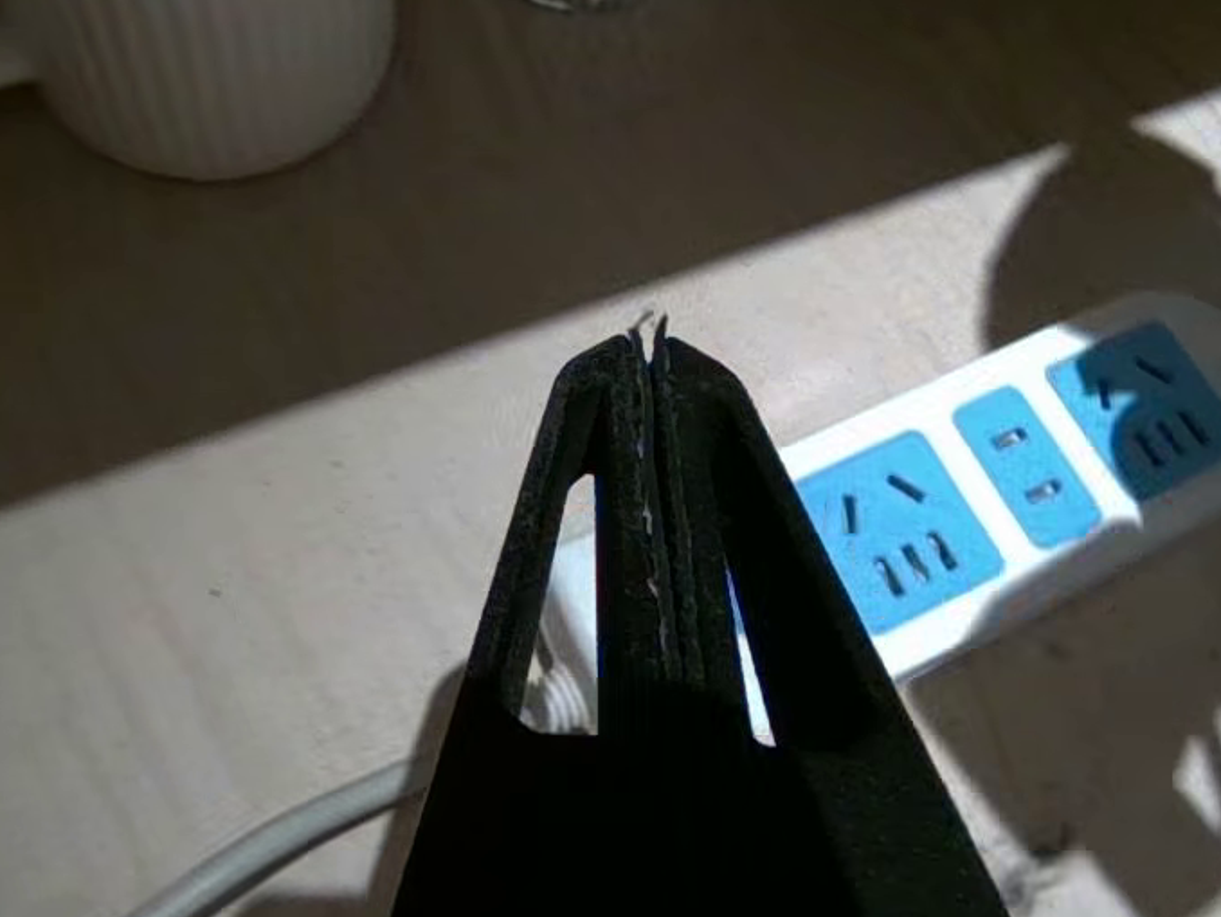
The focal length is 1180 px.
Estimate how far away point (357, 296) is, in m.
0.29
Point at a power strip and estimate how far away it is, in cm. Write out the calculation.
Pixel: (1007, 481)
Edges: (995, 351), (1107, 575)
Size in pixels = √((1107 − 995)² + (575 − 351)²) = 250 px
Actual size ≈ 5.9 cm
Distance = focal length × actual size ÷ size in pixels = 1180 × 5.9 ÷ 250 = 27.8 cm
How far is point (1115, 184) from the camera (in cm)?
32.9
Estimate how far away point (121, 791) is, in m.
0.24
